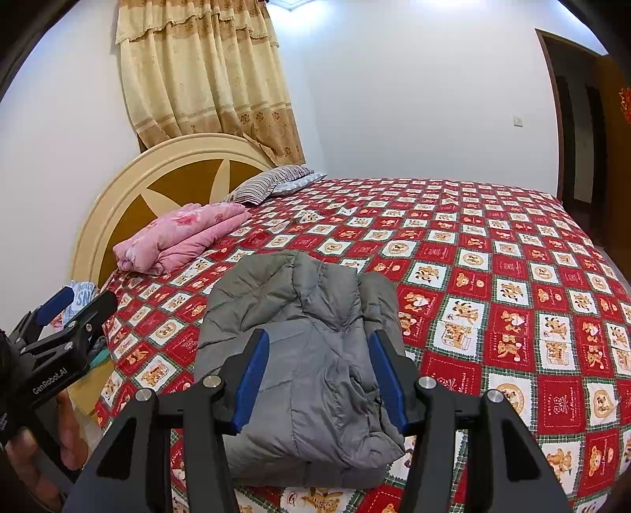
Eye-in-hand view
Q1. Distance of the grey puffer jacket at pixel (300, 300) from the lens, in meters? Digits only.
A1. 0.313

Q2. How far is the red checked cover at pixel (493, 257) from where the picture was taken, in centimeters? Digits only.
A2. 47.6

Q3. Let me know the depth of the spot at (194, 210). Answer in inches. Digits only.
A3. 34.9

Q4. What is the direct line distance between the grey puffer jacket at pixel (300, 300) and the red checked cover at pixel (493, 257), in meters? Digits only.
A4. 0.482

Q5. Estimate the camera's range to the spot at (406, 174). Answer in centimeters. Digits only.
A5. 209.8

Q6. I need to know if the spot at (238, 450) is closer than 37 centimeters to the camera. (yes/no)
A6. Yes

